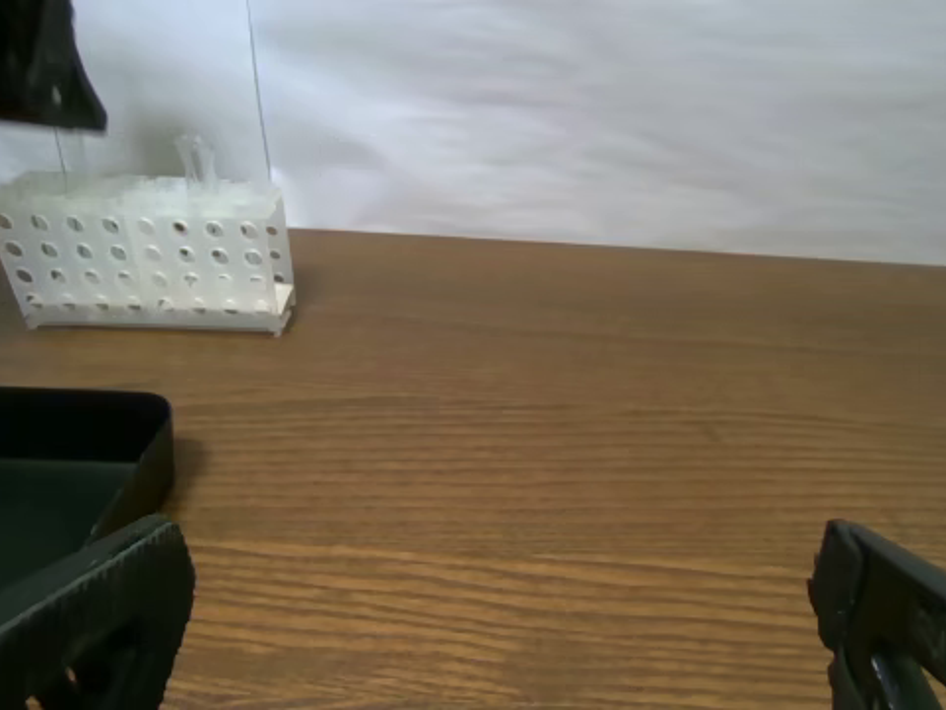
* **end effector to the black tray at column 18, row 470 axial:** 189 millimetres
* **fingertips to the white perforated plastic rack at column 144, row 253 along approach axis:** 339 millimetres
* **the black tray offset from gripper (L/R):** left: 255 millimetres
